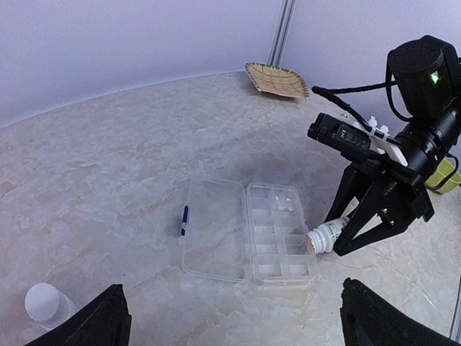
Question: Looking at this image, is the container at <243, 233> placed to the right or the left of the white bottle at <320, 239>?
Answer: left

Question: Would the fingertips move past the white bottle with the gripper advancing 4.7 cm?
Answer: no

